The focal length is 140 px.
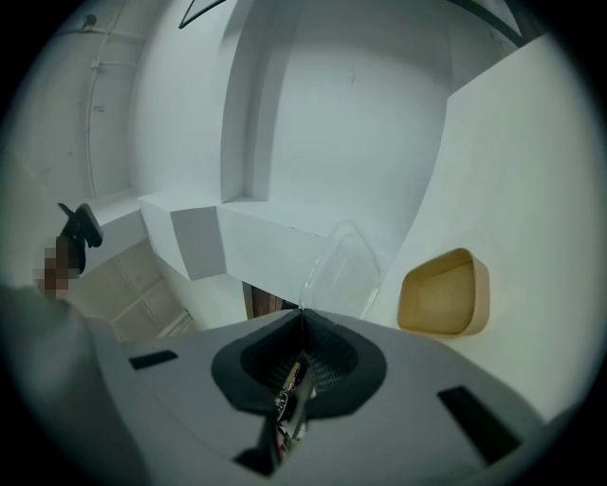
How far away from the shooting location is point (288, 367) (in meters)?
0.08

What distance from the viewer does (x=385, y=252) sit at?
0.43 meters

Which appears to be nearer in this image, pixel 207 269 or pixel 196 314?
pixel 207 269

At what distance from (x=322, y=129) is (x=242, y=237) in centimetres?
55.3

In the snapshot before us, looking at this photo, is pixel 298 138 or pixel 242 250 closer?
pixel 298 138

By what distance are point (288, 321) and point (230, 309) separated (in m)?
1.30

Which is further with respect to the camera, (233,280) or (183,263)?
(233,280)

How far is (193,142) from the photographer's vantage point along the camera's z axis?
1.621 feet

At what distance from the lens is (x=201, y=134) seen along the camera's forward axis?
1.520 ft

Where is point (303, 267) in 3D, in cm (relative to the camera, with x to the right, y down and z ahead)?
(0.3, 10.6, 54.8)

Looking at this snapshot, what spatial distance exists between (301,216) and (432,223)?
0.44m

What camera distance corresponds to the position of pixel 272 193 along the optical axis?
2.159 ft

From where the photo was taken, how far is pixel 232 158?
1.813 ft

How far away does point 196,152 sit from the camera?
0.51 m

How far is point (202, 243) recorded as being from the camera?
0.60 metres

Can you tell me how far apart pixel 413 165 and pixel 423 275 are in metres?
0.44

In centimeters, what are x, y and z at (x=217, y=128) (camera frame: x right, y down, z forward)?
(-34.0, -44.2, 43.3)

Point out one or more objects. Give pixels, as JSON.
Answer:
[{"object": "thin clear plastic lid", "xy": [339, 265]}]
